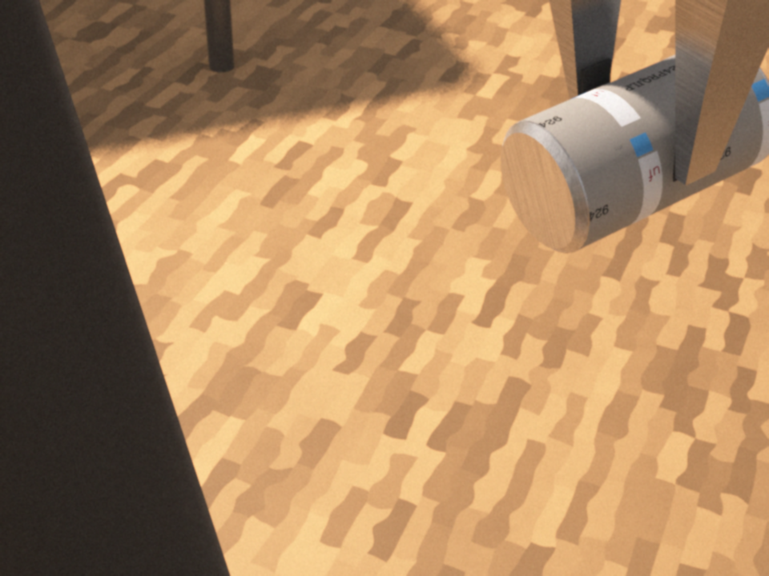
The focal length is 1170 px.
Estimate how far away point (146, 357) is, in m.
0.249
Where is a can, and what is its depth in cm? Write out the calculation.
Location: (614, 158)
Opposite edges: (611, 82), (669, 206)
Span in the image = √((669 - 611)² + (206 - 82)²) = 137 px
True span ≈ 6.4 cm
Depth = focal length × true span / span in the image = 1170 × 6.4 / 137 = 54.7 cm
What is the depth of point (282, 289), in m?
0.979
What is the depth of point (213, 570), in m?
0.307
